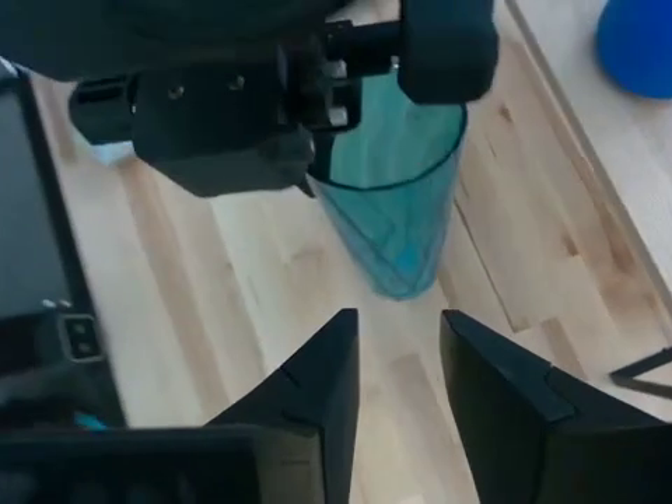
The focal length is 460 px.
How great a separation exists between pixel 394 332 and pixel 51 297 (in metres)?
0.339

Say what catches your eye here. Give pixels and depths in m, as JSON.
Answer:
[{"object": "tumbler", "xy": [391, 198], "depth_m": 0.213}]

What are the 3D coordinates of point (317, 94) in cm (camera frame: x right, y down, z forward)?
(-0.6, -4.9, 14.2)

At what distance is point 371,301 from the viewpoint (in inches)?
16.82

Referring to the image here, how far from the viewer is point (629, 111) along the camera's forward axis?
10.99 inches

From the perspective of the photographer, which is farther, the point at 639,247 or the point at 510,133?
the point at 510,133

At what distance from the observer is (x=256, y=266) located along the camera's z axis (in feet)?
1.469

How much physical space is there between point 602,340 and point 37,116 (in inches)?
24.06

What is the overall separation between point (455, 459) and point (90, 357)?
33.7 centimetres

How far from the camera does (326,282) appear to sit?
436 millimetres

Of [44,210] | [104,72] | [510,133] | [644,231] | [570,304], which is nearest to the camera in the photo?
[104,72]

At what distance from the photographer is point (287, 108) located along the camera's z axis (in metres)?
0.137

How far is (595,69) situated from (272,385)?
1.034ft

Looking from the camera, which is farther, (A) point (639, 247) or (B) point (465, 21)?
(A) point (639, 247)

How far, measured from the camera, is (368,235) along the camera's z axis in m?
0.256

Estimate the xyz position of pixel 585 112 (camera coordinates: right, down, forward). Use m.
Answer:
(0.161, -0.090, 0.283)

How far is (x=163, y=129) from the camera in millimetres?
141

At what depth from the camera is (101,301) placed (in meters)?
0.462
